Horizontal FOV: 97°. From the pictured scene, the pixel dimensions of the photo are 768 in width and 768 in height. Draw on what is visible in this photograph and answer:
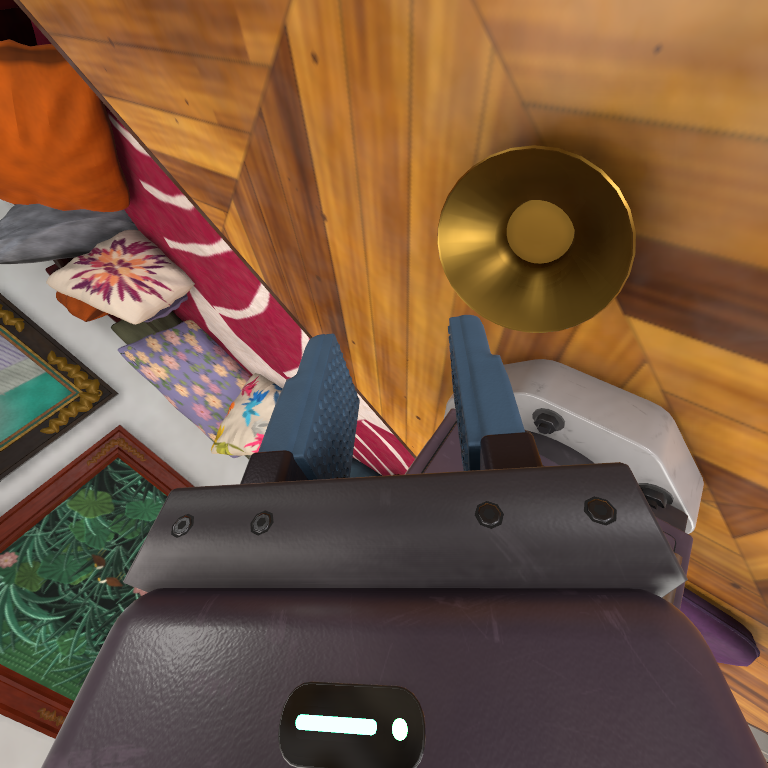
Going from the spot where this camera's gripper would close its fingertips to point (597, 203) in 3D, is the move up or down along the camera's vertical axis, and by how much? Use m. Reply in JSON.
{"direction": "up", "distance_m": 0.087}

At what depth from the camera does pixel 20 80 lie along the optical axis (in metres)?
0.617

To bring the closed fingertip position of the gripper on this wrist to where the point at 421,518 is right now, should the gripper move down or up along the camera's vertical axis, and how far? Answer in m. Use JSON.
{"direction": "down", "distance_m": 0.032}

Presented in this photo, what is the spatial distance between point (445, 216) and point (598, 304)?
0.367ft

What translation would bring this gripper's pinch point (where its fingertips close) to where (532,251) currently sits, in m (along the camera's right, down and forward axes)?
(0.099, -0.086, 0.108)

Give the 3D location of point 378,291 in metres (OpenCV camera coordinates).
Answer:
(-0.006, -0.103, 0.375)

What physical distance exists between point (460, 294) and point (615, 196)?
11.5cm

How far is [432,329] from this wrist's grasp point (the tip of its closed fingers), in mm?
244

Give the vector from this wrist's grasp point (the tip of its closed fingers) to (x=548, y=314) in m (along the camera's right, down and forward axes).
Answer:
(0.109, -0.041, 0.106)

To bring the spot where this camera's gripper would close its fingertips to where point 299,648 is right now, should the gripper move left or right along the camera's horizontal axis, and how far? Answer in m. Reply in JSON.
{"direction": "left", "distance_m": 0.018}

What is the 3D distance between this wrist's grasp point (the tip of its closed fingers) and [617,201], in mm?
141

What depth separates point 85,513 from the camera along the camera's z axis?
155.4 centimetres

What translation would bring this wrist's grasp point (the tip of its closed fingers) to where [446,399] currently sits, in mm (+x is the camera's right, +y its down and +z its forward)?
(77, 28, 314)

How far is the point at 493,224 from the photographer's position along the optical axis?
9.02 inches

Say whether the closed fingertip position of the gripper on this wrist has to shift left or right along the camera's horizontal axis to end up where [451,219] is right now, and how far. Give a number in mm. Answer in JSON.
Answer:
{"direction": "right", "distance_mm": 40}

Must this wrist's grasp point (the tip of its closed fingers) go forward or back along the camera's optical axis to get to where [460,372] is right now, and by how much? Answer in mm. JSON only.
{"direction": "back", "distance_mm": 36}

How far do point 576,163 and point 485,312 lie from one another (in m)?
0.112

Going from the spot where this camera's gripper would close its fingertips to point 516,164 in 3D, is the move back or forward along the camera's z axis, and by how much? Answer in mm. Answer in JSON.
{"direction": "forward", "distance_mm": 53}

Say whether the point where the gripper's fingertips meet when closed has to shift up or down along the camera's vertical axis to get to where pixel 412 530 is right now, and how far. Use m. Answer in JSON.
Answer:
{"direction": "down", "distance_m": 0.033}

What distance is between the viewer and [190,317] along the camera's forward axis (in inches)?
60.34
